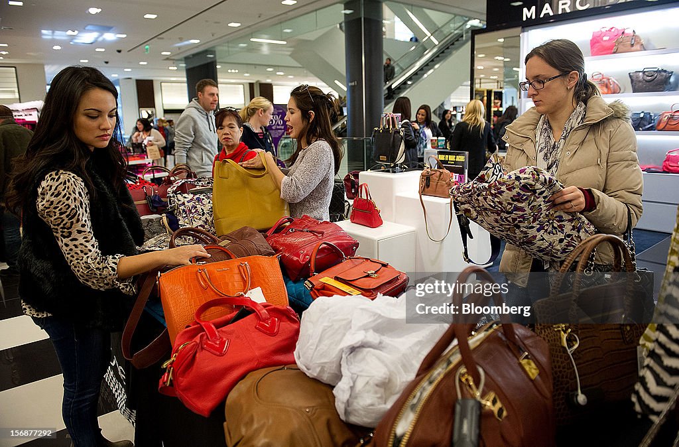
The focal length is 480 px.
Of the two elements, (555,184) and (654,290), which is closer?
(654,290)

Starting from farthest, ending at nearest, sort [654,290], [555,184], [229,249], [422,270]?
[422,270] → [229,249] → [555,184] → [654,290]

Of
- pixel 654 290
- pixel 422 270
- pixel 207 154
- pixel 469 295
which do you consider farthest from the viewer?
pixel 207 154

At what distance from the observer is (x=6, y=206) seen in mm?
1546

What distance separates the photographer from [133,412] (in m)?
2.04

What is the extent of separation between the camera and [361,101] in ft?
29.2

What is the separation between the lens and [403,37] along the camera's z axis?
10.1m

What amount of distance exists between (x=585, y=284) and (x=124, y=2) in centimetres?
974

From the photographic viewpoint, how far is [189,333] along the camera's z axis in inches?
52.9

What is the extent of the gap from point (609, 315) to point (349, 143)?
734 centimetres

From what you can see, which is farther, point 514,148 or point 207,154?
point 207,154

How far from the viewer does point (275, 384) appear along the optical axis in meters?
1.10

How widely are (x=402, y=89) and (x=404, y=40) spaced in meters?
1.01

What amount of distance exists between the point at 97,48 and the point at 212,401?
51.0 feet

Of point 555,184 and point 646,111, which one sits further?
point 646,111

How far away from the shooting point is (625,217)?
61.7 inches

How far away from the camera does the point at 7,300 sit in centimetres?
420

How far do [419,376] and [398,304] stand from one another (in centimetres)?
35

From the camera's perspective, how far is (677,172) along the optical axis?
549 centimetres

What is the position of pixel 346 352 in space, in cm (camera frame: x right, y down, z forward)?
(1, 28, 102)

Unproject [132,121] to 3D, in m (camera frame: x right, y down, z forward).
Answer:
(-10.67, -5.26, 24.72)

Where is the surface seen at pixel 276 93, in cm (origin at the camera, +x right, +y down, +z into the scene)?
(-230, -470, 1736)

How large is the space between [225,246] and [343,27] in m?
8.14
